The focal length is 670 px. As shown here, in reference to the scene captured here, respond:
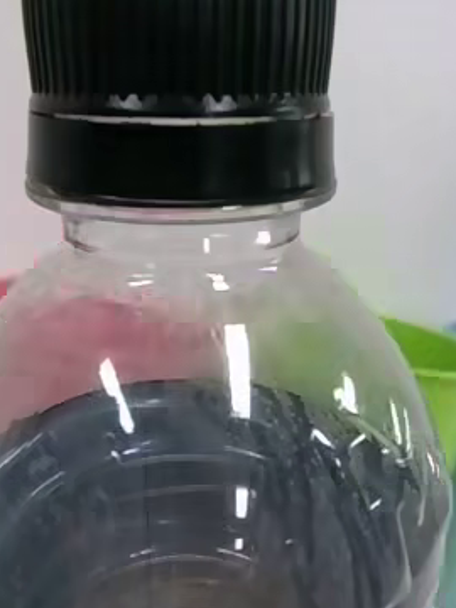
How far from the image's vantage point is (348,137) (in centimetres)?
53.6

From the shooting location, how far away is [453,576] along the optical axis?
53.2cm

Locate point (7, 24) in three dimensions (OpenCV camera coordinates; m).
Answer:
(-0.142, -0.178, 0.439)

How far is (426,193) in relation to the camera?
22.49 inches

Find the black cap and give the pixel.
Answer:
[178, 65]

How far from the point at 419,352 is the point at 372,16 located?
25.5 cm

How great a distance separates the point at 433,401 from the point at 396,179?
0.210 metres

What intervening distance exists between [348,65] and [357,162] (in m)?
0.072

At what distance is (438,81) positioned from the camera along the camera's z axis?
1.794 ft

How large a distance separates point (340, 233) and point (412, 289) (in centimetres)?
9.0

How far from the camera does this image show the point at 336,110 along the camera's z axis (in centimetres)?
52.7

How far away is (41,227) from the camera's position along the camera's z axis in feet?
1.568

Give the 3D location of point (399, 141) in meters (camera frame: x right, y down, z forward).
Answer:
(0.135, -0.127, 0.550)

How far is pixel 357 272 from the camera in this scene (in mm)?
571

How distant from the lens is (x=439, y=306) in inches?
23.88
